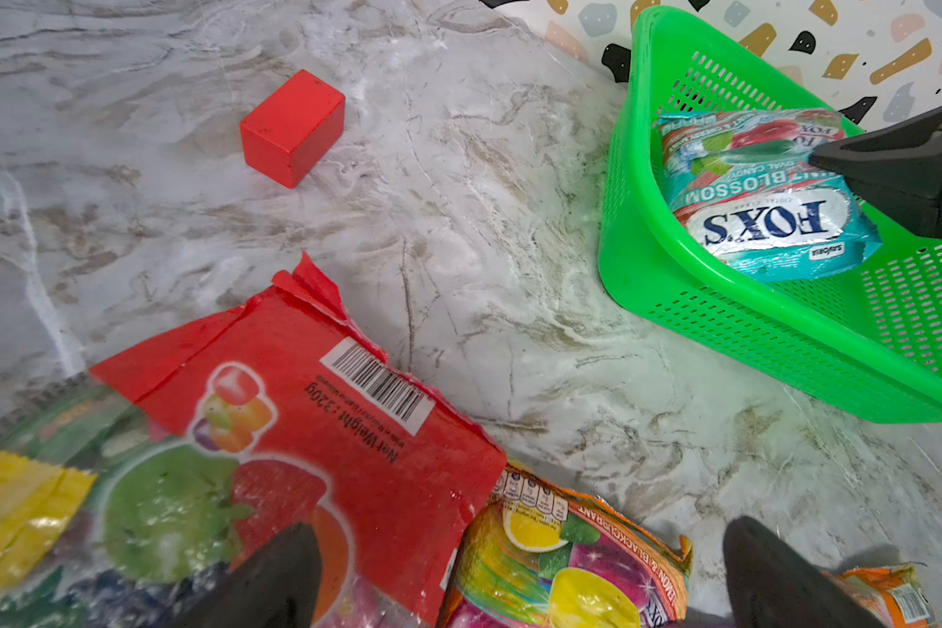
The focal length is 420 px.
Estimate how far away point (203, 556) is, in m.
0.12
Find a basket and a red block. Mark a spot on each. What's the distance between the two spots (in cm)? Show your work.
Basket: pixel (898, 362), depth ≈ 24.8 cm
Red block: pixel (293, 126), depth ≈ 22.6 cm
Difference in the image plane ≈ 36.7 cm
Depth difference = 24.8 - 22.6 = 2.2 cm
Straight-line distance = sqrt(difference in the image plane^2 + depth difference^2) = sqrt(36.7^2 + 2.2^2) = 36.8 cm
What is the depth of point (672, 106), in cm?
38.1
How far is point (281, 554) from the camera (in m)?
0.08
